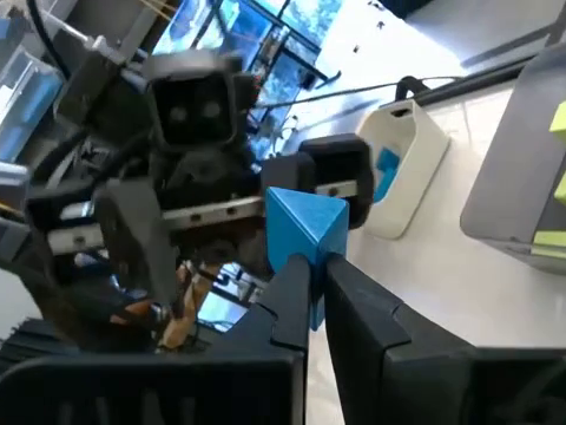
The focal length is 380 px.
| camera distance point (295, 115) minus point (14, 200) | 4 ft. |
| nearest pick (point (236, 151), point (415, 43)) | Point (236, 151). |
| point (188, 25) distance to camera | 14 ft. |
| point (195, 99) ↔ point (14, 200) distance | 14 ft. |
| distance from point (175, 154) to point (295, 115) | 15 ft. |
